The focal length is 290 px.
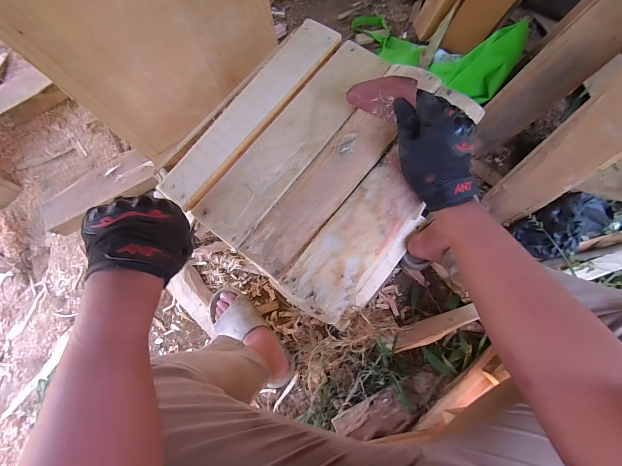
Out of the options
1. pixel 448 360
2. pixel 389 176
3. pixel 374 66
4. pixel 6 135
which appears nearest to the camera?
pixel 389 176

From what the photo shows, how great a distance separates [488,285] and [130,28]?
715mm

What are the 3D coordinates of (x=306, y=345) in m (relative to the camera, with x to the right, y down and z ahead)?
(-0.011, 0.294, 0.756)

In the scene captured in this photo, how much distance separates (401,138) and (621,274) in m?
0.802

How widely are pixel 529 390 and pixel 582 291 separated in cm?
30.4

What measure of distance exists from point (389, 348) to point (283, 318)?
29.0 cm

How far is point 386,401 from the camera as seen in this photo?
689 millimetres

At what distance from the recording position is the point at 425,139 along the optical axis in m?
0.350

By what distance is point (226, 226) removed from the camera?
428mm

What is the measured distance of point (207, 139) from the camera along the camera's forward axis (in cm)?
48.1

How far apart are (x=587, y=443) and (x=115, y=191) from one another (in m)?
1.056

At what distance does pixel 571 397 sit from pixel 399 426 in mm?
516

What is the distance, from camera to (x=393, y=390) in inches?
27.26

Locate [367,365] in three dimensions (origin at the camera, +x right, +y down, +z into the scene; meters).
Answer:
(0.139, 0.328, 0.718)

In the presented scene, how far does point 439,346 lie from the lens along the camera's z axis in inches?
29.35

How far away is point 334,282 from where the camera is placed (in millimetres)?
369

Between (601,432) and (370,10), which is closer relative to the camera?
(601,432)

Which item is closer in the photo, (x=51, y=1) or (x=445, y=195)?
(x=445, y=195)

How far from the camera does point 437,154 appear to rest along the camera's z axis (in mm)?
346

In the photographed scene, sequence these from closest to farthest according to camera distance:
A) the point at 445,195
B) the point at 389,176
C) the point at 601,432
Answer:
the point at 601,432
the point at 445,195
the point at 389,176

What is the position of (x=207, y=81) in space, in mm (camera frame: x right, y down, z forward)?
(-250, -368, 701)

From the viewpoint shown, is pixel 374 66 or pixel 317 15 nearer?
pixel 374 66

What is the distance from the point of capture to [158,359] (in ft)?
1.260
